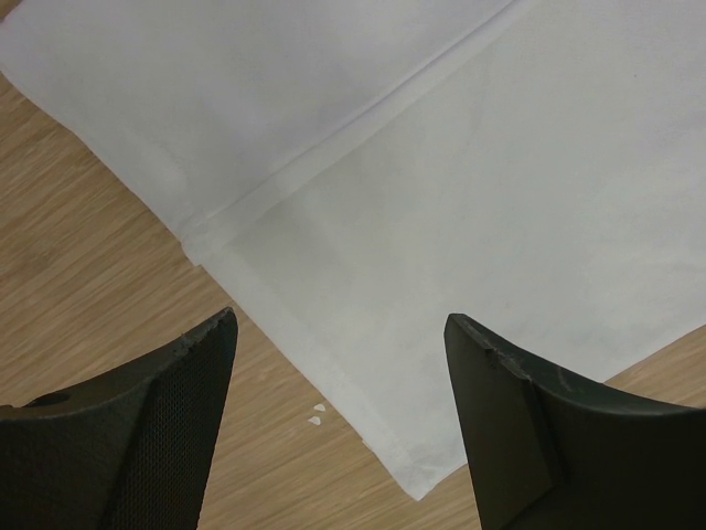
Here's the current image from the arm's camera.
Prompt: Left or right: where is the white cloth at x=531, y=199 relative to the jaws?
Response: right

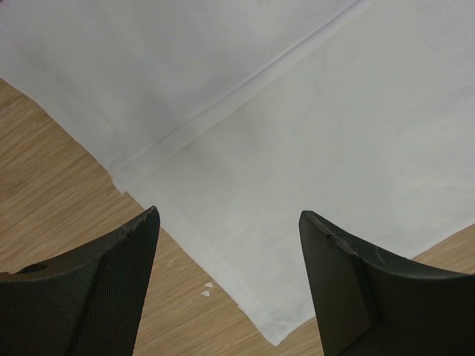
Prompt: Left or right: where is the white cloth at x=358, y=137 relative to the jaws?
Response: right

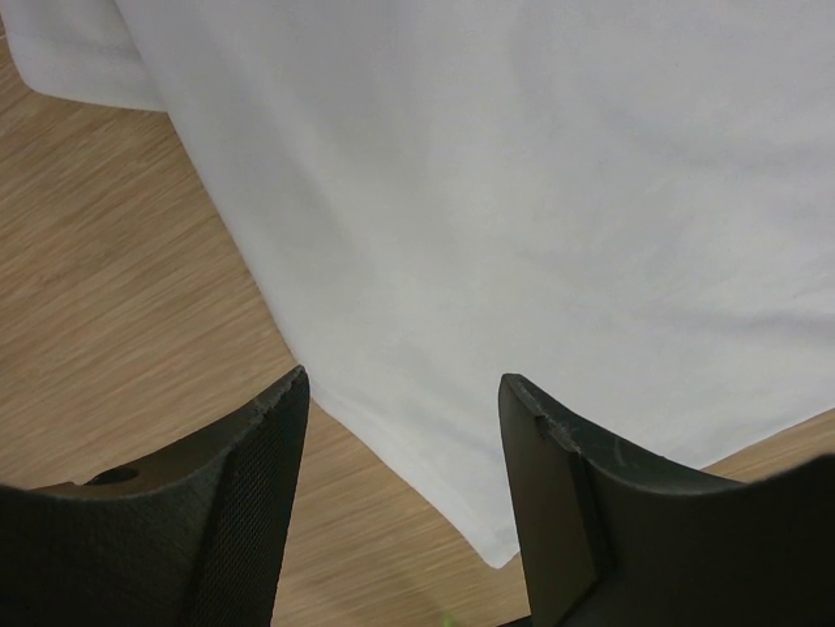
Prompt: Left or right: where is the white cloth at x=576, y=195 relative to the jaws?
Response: right

